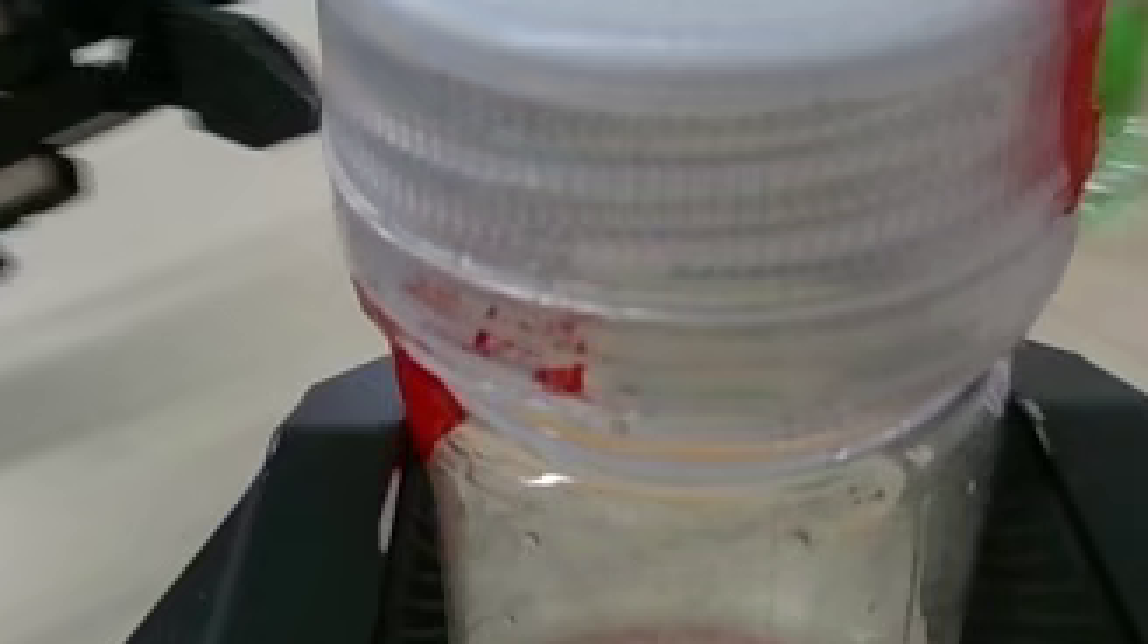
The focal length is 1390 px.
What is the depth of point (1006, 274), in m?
0.064
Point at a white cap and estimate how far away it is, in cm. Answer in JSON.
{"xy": [698, 159], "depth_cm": 5.7}
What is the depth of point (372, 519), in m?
0.066
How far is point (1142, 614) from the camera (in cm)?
6.1
